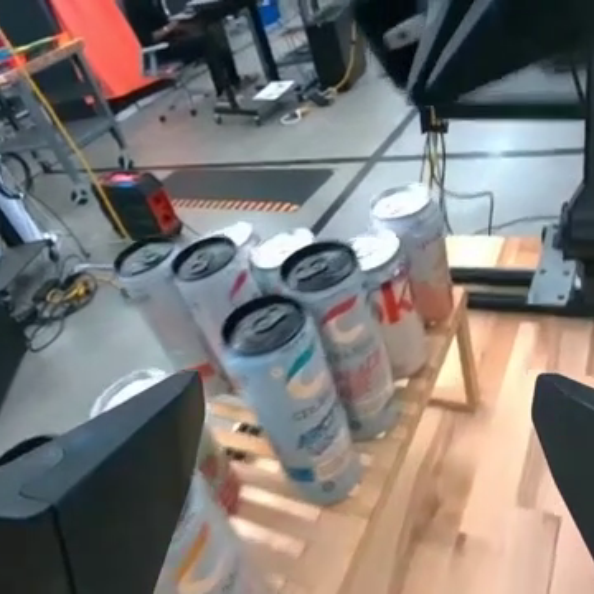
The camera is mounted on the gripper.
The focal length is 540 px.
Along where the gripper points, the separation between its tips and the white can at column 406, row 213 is 34.2 centimetres.
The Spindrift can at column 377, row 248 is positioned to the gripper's right.
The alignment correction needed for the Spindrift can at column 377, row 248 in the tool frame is 3.1 centimetres right and 4.6 centimetres down.
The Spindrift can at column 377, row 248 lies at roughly 41.0 centimetres from the camera.
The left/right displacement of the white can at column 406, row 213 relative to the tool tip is 5.9 centimetres right.
